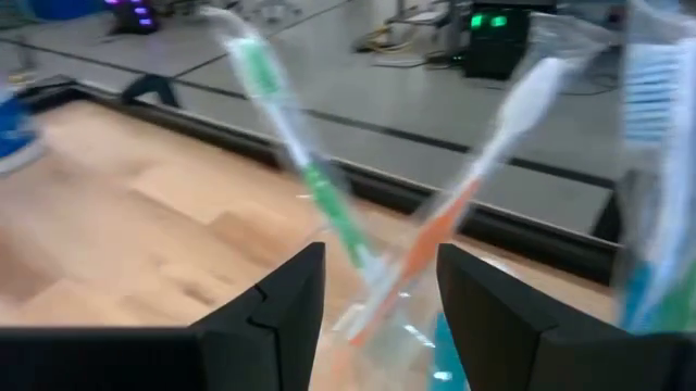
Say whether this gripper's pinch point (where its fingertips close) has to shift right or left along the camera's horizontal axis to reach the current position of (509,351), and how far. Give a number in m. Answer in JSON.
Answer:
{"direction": "right", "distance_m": 0.020}

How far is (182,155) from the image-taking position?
40.4cm

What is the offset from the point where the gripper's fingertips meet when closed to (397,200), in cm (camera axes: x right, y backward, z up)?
(3.2, -19.3, 1.5)

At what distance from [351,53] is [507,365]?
333.0 centimetres

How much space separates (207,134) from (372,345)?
1.043 ft

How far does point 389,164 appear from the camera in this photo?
183.7 centimetres

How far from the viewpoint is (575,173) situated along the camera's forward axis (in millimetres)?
1663

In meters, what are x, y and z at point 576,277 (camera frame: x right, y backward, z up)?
(0.157, -0.241, -0.055)

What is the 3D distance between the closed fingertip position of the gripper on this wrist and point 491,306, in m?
0.042

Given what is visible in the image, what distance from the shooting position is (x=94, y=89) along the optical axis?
544 mm

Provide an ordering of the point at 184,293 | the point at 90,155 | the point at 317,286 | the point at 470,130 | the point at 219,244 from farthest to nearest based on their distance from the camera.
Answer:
the point at 470,130 → the point at 90,155 → the point at 219,244 → the point at 184,293 → the point at 317,286

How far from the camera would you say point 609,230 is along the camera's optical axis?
268 mm

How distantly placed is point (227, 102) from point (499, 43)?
1.947m

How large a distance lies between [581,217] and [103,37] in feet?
16.918

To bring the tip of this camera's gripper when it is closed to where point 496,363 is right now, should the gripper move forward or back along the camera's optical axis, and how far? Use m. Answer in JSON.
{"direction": "back", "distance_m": 0.038}

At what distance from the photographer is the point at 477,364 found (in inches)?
3.13

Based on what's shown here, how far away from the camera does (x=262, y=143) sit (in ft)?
1.246

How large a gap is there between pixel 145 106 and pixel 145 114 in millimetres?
15

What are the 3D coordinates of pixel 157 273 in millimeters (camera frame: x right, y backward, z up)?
(-148, -273, -59)

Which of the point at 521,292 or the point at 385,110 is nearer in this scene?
the point at 521,292

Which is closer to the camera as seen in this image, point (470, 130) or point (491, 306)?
point (491, 306)

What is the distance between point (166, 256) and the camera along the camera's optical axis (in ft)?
0.939

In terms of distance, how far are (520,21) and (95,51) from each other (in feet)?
13.732

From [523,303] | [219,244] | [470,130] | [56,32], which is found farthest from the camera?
[56,32]

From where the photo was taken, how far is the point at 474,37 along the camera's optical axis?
243.4 cm

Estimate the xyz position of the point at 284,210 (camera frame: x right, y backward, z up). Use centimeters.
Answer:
(-5.7, -31.9, -1.2)

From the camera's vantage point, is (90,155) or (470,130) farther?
(470,130)
